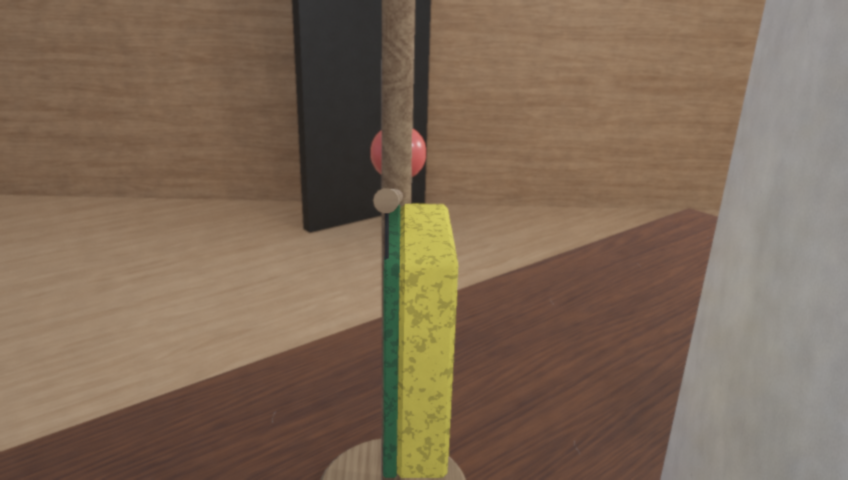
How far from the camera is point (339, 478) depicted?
0.49 m

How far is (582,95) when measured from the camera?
2918 mm

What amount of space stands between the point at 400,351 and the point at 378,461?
299 millimetres

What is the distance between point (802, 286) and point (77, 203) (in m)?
3.30

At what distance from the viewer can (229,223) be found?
9.156ft

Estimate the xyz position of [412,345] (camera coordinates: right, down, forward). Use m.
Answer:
(-0.005, 0.041, 0.245)

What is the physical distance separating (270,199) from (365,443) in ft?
8.80

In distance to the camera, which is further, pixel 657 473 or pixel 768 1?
pixel 657 473

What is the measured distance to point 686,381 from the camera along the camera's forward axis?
0.38 meters

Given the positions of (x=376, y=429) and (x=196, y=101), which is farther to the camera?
(x=196, y=101)

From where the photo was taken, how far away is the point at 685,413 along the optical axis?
1.197 ft

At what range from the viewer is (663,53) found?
2850 millimetres

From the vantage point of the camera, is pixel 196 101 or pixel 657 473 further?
pixel 196 101

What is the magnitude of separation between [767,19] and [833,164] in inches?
5.44

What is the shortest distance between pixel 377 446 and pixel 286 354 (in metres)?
0.19

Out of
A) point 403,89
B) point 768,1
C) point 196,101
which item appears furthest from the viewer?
point 196,101

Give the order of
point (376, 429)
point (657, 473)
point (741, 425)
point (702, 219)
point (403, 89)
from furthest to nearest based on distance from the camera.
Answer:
point (702, 219) > point (376, 429) > point (657, 473) > point (403, 89) > point (741, 425)

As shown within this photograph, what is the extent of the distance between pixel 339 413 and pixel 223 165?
8.676 feet

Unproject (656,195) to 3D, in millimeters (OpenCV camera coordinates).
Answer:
(1161, -222, 3111)

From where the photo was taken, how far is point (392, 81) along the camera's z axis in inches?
14.18

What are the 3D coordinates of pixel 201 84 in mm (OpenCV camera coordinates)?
(-1026, -717, 2874)

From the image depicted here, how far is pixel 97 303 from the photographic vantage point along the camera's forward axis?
2080 millimetres

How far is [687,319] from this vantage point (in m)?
0.78
